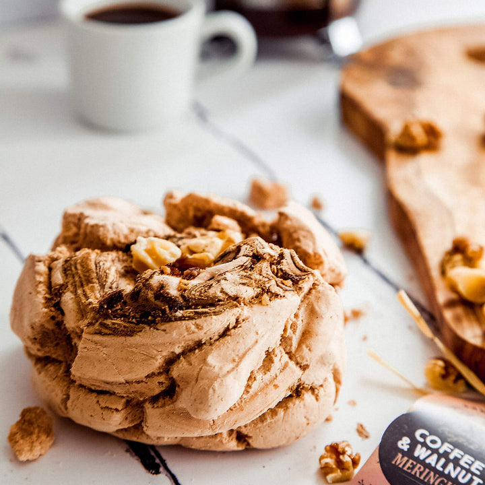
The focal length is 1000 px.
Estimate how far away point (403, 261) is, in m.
0.449
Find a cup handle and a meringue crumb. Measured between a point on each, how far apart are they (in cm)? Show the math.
Cup handle: at (238, 37), depth: about 55.2 cm
Meringue crumb: at (31, 434), depth: about 34.9 cm
Difference in the image plane: about 19.3 cm
Depth difference = 55.2 - 34.9 = 20.3 cm
Distance = sqrt(difference in the image plane^2 + depth difference^2) = sqrt(19.3^2 + 20.3^2) = 28.0 cm
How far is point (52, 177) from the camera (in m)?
0.495
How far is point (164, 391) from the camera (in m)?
0.335
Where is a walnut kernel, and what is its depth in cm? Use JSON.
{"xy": [208, 247], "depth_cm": 35.6}
